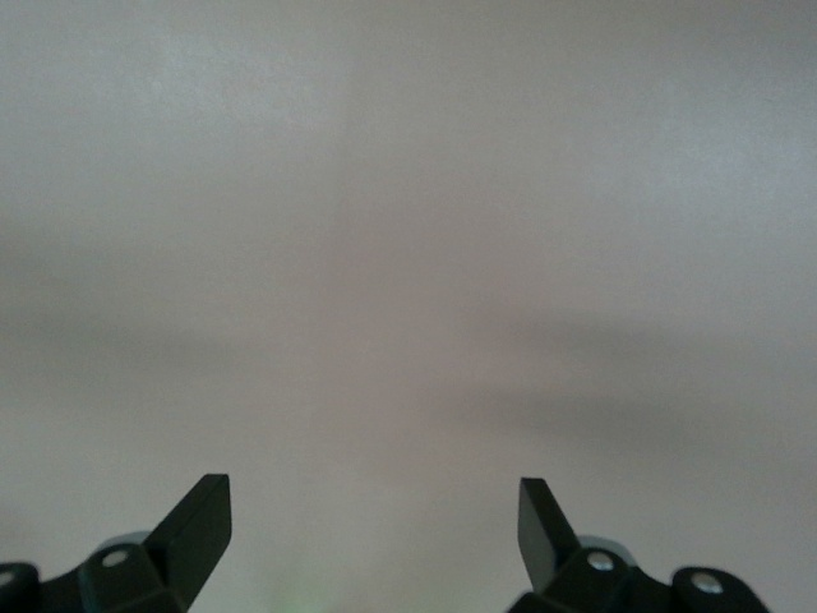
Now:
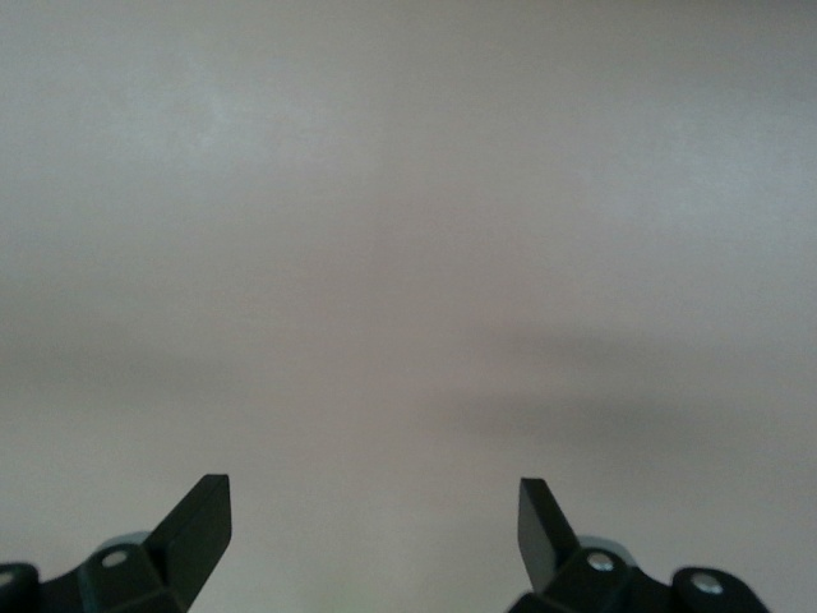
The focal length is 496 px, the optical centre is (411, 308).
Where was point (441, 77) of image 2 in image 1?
[412, 24]
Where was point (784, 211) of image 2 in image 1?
[779, 189]
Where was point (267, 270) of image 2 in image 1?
[221, 229]
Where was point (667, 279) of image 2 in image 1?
[648, 257]
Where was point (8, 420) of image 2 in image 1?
out of view
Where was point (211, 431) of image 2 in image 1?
[162, 396]
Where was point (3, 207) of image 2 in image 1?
out of view
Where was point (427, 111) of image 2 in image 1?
[395, 62]
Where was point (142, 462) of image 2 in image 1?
[91, 426]
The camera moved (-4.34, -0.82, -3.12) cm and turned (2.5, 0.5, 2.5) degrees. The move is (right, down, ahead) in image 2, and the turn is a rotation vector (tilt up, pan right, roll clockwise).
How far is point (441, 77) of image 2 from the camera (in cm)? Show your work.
Same point in image 1: (412, 24)
Lens distortion: small
Corrected for the turn = (412, 24) rotated by (-2.5, -0.5, -2.5) degrees = (396, 52)
Disparity in x = 396 - 441 = -45 px
Pixels from centre = 396 - 411 = -15 px
Depth = (focal length × move right - pixels from centre × move ahead) / disparity = (496 × (-4.34) - (-15) × (-3.12)) / (-45) = (-2152.64 - 46.8) / (-45) = -2199.44 / (-45) = 48.9 cm
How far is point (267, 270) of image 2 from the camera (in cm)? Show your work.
Same point in image 1: (221, 229)
Lens distortion: small
Corrected for the turn = (221, 229) rotated by (-2.5, -0.5, -2.5) degrees = (214, 259)
Disparity in x = 214 - 267 = -53 px
Pixels from centre = 214 - 411 = -197 px
Depth = (focal length × move right - pixels from centre × move ahead) / disparity = (496 × (-4.34) - (-197) × (-3.12)) / (-53) = (-2152.64 - 614.64) / (-53) = -2767.28 / (-53) = 52.2 cm
